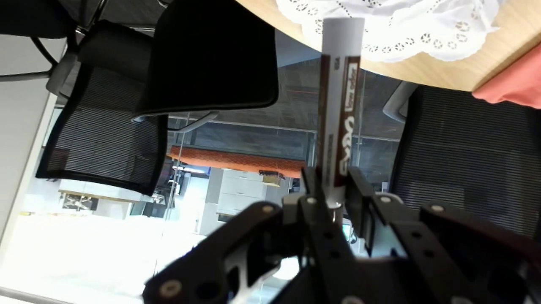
### Could you tell me how far apart the spot at (302, 204) and the spot at (128, 247) really are?
[a] 55.7 feet
[b] 37.8 feet
[c] 25.7 feet
[d] 17.4 feet
d

### How far is the spot at (302, 204) from me, looking through this camera?
0.4 feet

### I'd like the distance from the camera to the spot at (64, 276).
[a] 13.9 feet
[b] 25.1 feet
a

### What is the true 3D distance from the spot at (165, 252) to the spot at (73, 226)?
[a] 4.4 feet
[b] 3.0 feet
a

### Tell me if the spot at (128, 247) is beyond 20 feet from the camera.
[a] No
[b] Yes
a

### Depth of the spot at (297, 146) from the viewer?
[a] 59.2 feet
[b] 13.8 feet
[c] 122.9 feet
[d] 28.5 feet
b

